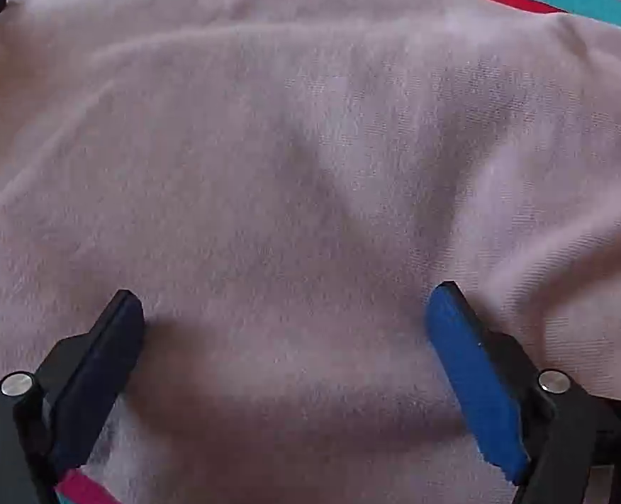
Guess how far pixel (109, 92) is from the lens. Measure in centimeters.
16.9 cm
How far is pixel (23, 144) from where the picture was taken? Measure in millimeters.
159 mm
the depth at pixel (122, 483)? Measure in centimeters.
9.9 cm
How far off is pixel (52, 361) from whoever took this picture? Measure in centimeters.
8.0 cm
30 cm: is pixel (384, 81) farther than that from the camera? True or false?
false
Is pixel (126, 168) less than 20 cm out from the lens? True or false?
true
